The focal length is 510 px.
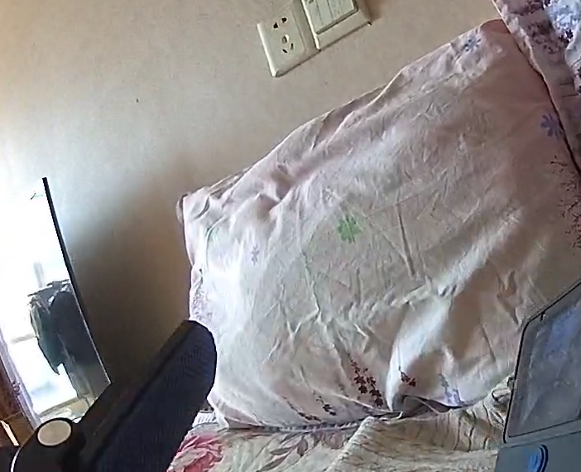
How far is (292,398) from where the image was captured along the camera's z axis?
1.764 ft

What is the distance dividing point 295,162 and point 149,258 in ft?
1.915

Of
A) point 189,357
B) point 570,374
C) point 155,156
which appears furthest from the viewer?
point 155,156

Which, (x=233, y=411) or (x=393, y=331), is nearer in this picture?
(x=393, y=331)

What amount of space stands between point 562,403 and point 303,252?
0.373 metres

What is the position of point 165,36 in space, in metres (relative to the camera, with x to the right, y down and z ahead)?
(-0.231, -0.332, 0.826)

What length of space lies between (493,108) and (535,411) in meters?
0.306

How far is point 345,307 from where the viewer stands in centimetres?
47.2

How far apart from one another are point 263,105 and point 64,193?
0.773 m

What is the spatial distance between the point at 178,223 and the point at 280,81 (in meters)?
0.358

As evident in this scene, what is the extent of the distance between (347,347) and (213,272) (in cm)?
24.8

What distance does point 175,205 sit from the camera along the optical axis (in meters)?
0.912

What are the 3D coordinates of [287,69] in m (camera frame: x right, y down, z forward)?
(-0.009, -0.221, 0.666)

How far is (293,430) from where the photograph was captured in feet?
1.941

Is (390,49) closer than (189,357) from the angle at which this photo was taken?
No

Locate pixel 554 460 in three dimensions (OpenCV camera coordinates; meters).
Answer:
(0.072, 0.070, 0.126)

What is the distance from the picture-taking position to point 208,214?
667 millimetres

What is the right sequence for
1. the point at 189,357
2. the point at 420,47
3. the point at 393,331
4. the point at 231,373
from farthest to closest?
the point at 231,373 > the point at 420,47 > the point at 393,331 > the point at 189,357

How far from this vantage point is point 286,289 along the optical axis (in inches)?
20.41

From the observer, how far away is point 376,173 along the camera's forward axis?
0.450 meters

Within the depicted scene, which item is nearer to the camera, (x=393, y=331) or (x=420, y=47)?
(x=393, y=331)

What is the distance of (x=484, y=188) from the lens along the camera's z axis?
1.263 feet

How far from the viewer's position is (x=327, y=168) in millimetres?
500
